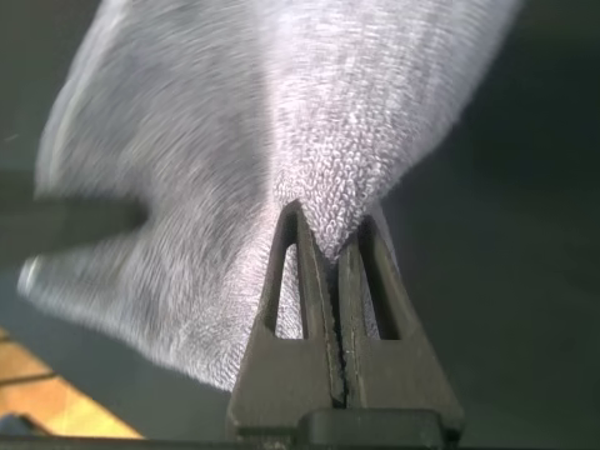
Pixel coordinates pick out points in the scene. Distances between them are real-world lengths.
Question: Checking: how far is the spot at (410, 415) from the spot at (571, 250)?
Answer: about 21.7 cm

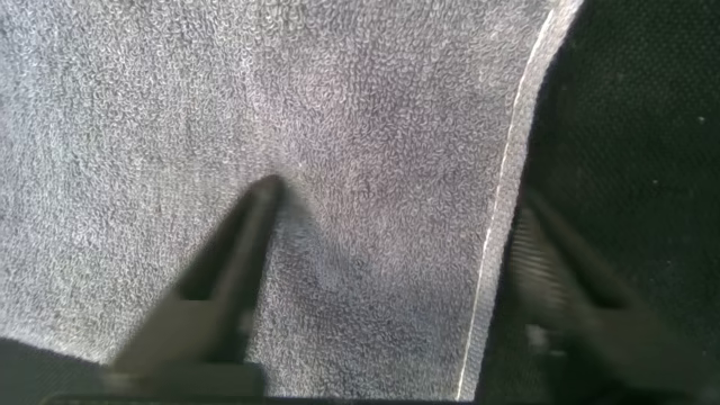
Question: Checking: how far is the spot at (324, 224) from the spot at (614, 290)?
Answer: about 8.3 cm

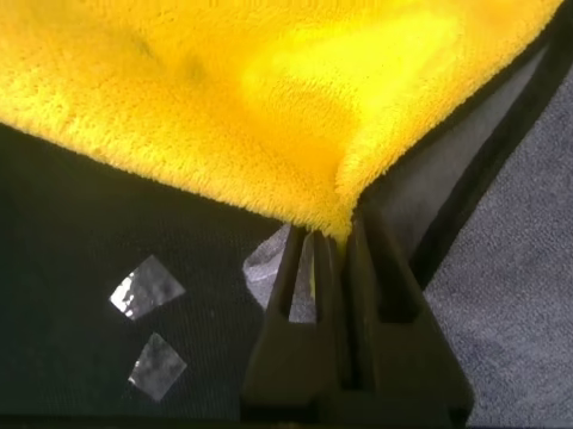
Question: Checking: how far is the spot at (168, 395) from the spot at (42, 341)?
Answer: about 5.9 cm

